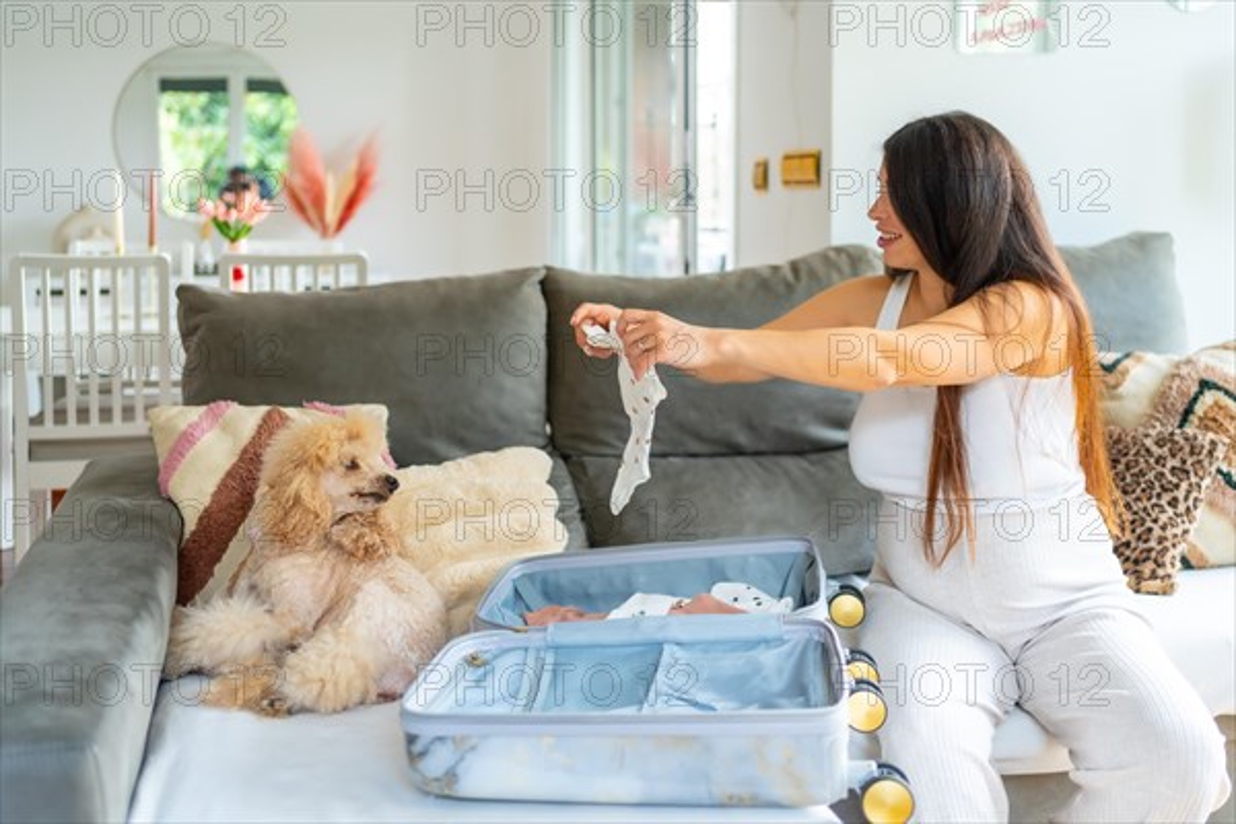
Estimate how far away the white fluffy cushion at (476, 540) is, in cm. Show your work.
Edges: (391, 531), (558, 495)
Real size ≈ 26.4 cm
Apparent size = √((558 − 391)² + (531 − 495)²) = 171 px
Focal length ≈ 1430 px
Distance = focal length × real size / apparent size = 1430 × 26.4 / 171 = 220.8 cm
